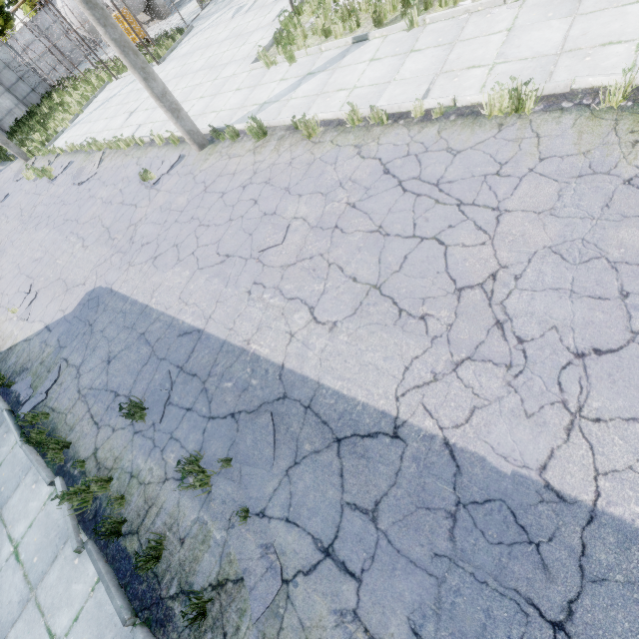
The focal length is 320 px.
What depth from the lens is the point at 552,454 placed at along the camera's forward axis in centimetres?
297

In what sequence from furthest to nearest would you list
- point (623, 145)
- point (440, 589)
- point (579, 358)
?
point (623, 145), point (579, 358), point (440, 589)

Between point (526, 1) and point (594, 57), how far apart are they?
260 centimetres

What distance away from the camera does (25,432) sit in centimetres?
653

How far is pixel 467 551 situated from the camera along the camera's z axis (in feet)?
9.53

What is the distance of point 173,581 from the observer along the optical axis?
12.7ft

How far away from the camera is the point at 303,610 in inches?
126

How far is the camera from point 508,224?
425cm

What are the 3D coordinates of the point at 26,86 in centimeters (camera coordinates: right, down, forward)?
(-2484, -1976, 2708)

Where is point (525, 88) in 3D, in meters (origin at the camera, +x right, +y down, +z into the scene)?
(3.06, -3.43, 4.75)

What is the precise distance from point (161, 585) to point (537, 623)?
13.2 ft

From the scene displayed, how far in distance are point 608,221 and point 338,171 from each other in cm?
430

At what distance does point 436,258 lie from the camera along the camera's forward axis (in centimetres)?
446

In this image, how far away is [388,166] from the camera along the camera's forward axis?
5738mm

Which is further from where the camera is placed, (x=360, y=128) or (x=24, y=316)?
(x=24, y=316)

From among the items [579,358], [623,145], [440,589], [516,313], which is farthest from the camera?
[623,145]

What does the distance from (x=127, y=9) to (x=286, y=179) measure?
63.1 feet

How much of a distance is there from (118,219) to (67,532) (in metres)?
8.14

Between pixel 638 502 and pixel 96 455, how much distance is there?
23.0 ft

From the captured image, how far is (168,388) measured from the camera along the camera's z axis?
538cm

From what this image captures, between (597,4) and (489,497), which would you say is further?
(597,4)

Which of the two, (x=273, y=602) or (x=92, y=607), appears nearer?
(x=273, y=602)

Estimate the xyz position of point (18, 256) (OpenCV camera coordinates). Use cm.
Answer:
(-1109, -234, 1177)
